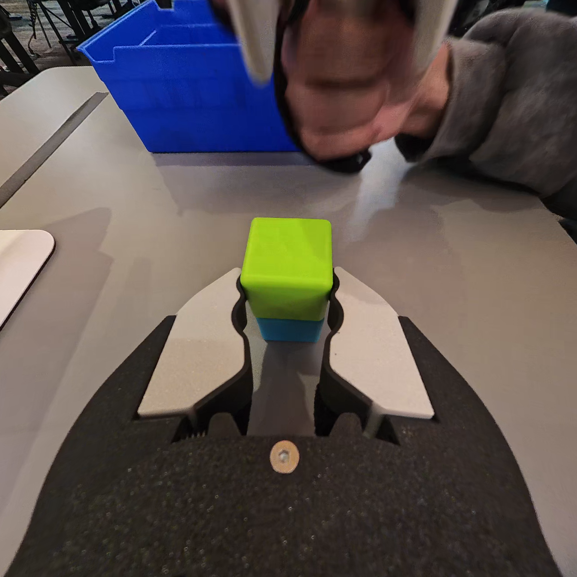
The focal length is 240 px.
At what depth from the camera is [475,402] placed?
0.063 metres

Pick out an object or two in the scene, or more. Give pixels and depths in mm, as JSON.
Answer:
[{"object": "green cube", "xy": [287, 265], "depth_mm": 110}, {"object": "grey table", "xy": [437, 281], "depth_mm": 203}, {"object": "blue cube", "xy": [289, 331], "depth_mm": 154}]

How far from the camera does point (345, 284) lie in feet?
0.362

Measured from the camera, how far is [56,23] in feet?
10.053

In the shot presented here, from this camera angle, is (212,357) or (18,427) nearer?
(212,357)

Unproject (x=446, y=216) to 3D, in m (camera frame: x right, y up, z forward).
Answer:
(0.158, 0.072, 0.242)

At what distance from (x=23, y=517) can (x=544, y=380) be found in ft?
1.041

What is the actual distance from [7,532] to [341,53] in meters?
0.295

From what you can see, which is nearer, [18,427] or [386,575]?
[386,575]

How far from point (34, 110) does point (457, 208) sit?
634 millimetres

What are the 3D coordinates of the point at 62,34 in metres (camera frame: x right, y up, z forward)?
(-2.709, 3.052, 2.908)

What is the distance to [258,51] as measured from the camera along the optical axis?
95mm

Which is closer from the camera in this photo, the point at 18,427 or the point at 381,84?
the point at 381,84

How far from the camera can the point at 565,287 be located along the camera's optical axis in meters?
0.196

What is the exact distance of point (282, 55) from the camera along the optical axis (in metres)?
0.130

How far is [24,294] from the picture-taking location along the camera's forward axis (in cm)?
20.4

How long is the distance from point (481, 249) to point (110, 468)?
0.281m

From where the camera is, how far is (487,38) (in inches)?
7.44
